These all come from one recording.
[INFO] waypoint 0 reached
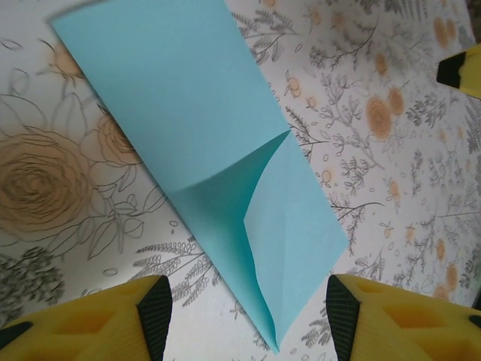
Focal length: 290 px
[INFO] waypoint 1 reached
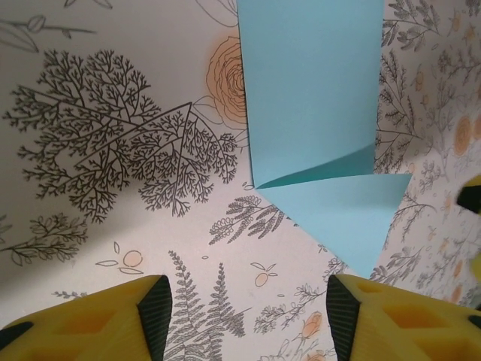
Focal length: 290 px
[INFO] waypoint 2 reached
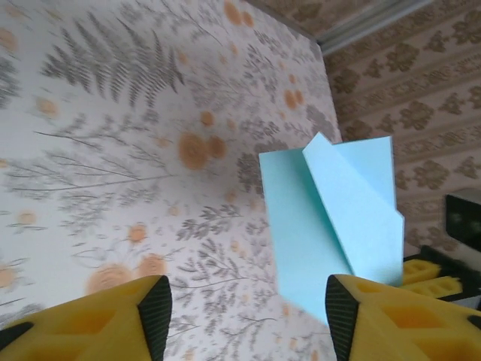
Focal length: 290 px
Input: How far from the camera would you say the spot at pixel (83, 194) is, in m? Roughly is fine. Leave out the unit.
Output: 0.25
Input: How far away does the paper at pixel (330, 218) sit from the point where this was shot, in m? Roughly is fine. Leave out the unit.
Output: 0.19
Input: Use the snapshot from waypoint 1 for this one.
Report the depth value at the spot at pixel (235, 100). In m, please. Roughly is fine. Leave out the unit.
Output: 0.13
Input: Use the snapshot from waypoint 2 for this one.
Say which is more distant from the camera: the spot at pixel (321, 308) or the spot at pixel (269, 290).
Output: spot at pixel (269, 290)
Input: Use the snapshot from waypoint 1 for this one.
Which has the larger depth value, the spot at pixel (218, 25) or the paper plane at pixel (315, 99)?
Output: paper plane at pixel (315, 99)
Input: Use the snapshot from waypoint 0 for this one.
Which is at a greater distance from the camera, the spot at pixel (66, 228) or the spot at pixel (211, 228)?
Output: spot at pixel (211, 228)
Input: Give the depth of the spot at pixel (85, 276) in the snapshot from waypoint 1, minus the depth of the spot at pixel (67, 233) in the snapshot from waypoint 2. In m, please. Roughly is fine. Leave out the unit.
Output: -0.13
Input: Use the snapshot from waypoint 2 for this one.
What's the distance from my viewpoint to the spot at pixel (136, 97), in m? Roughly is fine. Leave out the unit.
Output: 0.31
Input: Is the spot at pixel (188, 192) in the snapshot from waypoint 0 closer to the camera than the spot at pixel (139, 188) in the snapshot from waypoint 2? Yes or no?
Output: Yes.
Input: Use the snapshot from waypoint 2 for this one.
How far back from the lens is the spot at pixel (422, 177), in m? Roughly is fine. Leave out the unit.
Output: 0.67
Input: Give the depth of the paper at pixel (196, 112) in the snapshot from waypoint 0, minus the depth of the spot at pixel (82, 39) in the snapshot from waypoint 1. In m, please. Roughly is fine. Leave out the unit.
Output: 0.06
